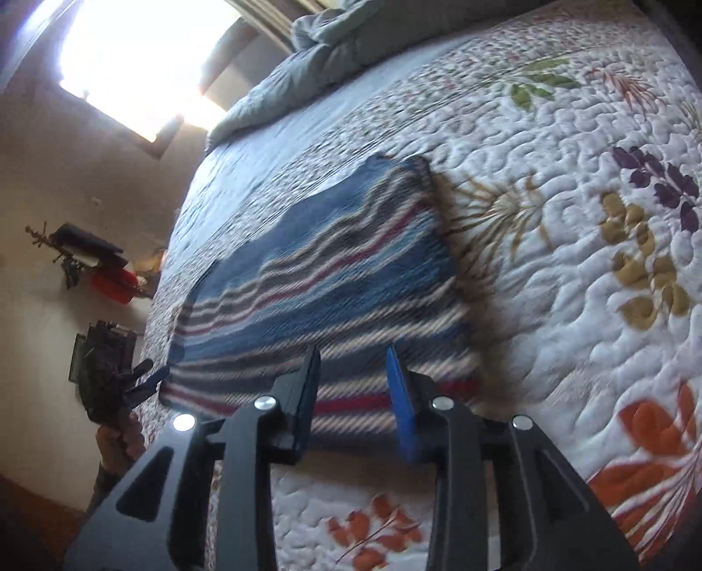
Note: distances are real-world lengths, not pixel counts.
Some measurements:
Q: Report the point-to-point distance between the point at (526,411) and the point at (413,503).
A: 0.089 m
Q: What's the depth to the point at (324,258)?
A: 0.224 m
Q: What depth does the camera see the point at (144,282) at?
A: 1.918 m
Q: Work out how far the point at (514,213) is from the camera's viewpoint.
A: 0.157 m
